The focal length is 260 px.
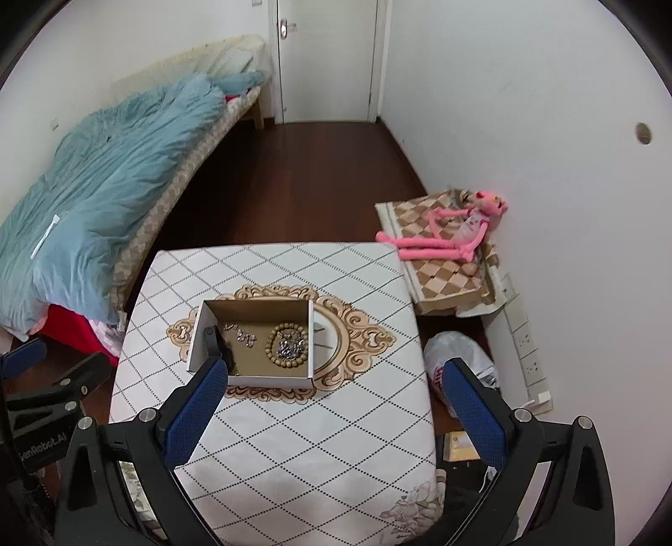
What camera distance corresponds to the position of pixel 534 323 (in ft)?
1.821

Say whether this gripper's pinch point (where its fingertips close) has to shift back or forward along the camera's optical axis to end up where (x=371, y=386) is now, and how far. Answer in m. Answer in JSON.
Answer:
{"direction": "forward", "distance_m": 0.242}

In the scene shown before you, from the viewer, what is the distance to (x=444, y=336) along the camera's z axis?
31.22 inches

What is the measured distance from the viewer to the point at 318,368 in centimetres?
38.6

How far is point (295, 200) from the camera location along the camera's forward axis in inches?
51.77

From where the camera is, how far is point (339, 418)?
13.50 inches

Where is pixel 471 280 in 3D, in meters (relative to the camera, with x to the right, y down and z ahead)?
(0.451, -0.016, 0.768)

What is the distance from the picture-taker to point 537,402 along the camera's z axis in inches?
17.60

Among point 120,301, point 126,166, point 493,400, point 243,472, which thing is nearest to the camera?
point 493,400

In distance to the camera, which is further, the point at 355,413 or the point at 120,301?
the point at 120,301

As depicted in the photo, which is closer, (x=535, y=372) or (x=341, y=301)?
(x=341, y=301)

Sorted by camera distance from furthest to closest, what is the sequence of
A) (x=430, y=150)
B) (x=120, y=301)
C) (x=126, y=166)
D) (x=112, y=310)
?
(x=430, y=150), (x=126, y=166), (x=120, y=301), (x=112, y=310)

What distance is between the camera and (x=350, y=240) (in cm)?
116.3

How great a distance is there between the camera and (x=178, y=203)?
1.312 m

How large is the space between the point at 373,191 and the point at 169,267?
1.177 m

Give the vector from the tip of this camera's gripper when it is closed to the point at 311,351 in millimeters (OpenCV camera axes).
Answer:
(-32, 50, 201)

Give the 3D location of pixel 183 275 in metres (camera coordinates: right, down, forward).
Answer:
(-0.319, -0.021, 0.481)

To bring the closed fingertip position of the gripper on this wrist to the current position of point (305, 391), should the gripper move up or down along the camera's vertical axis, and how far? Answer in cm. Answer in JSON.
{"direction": "down", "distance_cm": 12.3}

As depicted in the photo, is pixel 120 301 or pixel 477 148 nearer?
pixel 120 301

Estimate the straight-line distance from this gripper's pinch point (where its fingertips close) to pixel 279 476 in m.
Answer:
0.293

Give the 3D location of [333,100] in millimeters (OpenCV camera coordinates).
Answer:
(-7, -1632, 1863)

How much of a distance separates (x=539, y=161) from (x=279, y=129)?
2.063 meters

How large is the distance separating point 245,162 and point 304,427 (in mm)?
1728

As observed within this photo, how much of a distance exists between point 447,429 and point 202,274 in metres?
0.830

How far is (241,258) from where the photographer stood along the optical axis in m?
0.508

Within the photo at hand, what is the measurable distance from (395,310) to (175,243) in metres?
1.169

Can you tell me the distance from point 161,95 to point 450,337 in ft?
7.240
